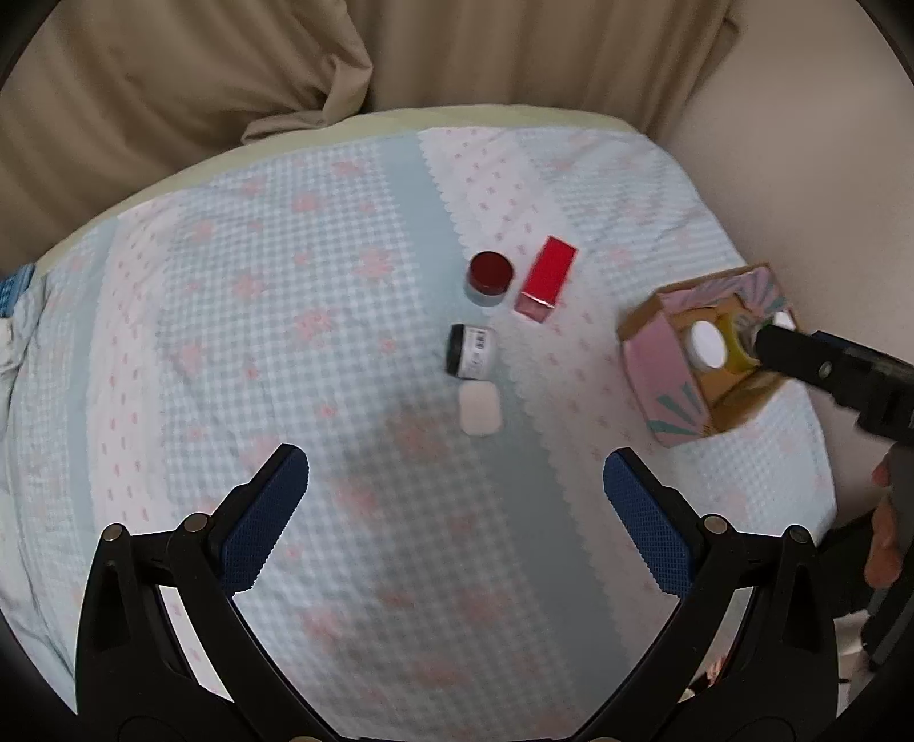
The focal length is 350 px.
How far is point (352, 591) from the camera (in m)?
0.265
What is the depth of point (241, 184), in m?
0.434
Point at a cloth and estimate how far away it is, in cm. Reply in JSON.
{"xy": [285, 342], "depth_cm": 35.3}
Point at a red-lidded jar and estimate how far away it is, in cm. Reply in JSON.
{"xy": [490, 277], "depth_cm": 38.7}
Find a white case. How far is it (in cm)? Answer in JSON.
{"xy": [481, 408], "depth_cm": 35.4}
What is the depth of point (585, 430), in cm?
35.9
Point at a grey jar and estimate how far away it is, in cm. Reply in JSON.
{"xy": [470, 359], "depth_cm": 34.5}
